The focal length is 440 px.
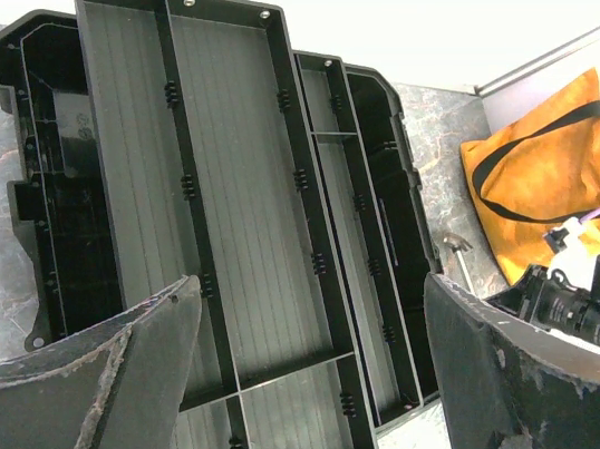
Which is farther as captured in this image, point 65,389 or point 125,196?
point 125,196

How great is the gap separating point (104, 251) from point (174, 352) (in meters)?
0.319

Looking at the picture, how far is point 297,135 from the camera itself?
1.161 ft

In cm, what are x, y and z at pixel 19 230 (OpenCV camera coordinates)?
(-19.4, 0.4, 30.7)

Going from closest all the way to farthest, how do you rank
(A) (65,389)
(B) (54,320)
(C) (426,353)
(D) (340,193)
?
(A) (65,389), (B) (54,320), (D) (340,193), (C) (426,353)

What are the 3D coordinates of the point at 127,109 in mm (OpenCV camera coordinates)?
(-116, -78, 299)

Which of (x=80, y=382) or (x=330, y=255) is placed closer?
(x=80, y=382)

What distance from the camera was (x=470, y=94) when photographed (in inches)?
36.82

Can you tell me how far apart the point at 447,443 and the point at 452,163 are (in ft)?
1.610

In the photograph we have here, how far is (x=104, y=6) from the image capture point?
0.306 meters

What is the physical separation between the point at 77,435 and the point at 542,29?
0.913 m

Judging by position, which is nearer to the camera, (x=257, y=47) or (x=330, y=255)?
(x=330, y=255)

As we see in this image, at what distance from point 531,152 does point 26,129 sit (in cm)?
73.7

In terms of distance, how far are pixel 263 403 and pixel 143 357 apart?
22.3cm

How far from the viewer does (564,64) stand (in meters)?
0.852

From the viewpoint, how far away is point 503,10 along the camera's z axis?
66.3 centimetres

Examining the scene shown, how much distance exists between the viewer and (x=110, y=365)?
8.5 cm

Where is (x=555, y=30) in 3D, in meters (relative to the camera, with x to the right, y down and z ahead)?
(0.465, -0.352, 0.769)

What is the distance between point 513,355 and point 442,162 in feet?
2.552

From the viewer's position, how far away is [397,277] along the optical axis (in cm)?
58.7

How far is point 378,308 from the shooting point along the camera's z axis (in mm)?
449

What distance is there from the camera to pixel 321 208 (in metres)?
0.340

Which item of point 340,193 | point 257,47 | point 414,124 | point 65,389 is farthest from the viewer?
point 414,124
